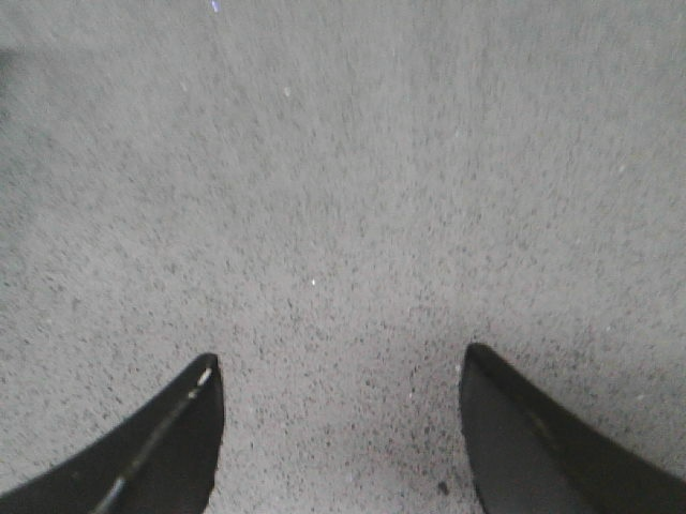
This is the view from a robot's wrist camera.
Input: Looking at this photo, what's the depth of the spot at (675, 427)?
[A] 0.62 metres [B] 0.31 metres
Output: [B] 0.31 metres
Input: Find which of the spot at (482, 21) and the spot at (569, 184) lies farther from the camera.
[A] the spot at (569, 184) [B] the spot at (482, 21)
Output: [B] the spot at (482, 21)
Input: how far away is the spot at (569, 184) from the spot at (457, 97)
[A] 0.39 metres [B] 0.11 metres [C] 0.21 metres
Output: [B] 0.11 metres
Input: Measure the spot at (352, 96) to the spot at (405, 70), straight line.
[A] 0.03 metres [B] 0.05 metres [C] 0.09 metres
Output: [B] 0.05 metres
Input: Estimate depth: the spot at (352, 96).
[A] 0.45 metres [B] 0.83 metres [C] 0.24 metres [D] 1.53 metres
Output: [A] 0.45 metres
